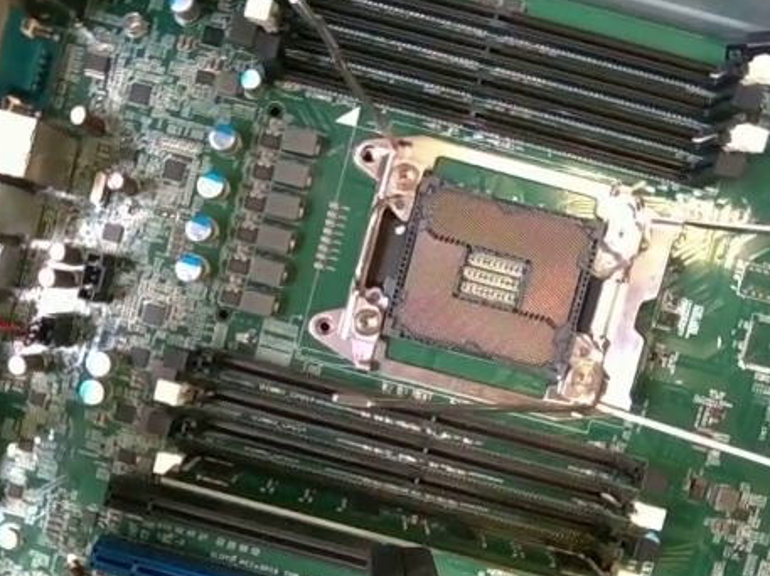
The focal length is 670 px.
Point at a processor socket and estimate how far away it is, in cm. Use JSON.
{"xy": [497, 272], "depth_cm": 21.1}
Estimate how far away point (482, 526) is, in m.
0.210
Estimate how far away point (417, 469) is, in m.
0.211
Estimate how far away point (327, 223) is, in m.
0.210
